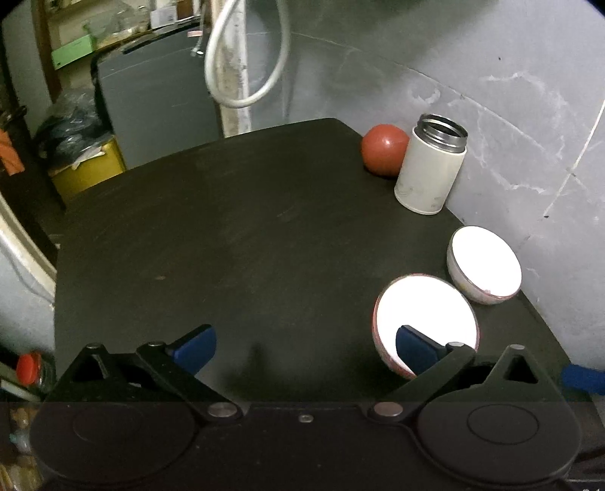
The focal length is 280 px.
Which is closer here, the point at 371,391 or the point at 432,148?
the point at 371,391

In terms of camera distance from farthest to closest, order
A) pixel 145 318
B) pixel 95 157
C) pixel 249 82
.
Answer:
pixel 95 157
pixel 249 82
pixel 145 318

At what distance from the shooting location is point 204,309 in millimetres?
236

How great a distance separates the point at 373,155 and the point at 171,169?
0.919ft

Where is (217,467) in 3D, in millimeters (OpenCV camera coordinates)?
(-16, 38, 40)

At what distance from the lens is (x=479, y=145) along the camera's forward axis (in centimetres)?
25.6

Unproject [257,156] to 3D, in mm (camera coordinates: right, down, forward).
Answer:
(-69, -150, 380)

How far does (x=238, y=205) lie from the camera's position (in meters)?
0.316

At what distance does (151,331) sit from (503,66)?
0.422m

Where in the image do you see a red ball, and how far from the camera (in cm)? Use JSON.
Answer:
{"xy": [383, 150], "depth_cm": 32.3}

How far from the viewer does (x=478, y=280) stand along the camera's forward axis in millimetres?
222

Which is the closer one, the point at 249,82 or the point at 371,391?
the point at 371,391

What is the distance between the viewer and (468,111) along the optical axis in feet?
0.809

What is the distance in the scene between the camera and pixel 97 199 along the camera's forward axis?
1.050 ft

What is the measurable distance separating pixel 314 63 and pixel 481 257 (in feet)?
1.533

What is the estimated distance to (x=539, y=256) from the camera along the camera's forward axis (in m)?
0.231

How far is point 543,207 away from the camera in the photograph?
209mm

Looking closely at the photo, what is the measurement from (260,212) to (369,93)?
26.1 cm
